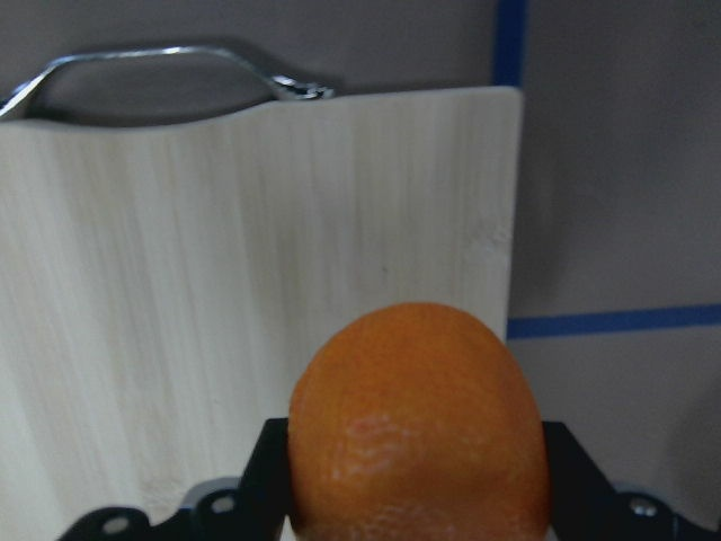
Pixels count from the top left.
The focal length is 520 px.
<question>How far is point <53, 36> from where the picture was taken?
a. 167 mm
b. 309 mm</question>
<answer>a</answer>
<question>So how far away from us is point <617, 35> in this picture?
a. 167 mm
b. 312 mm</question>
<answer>a</answer>
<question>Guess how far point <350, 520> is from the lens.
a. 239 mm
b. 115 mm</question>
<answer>b</answer>
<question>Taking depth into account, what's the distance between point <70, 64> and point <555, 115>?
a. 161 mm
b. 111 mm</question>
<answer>a</answer>
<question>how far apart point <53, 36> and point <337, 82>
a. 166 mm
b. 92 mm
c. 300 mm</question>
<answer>b</answer>
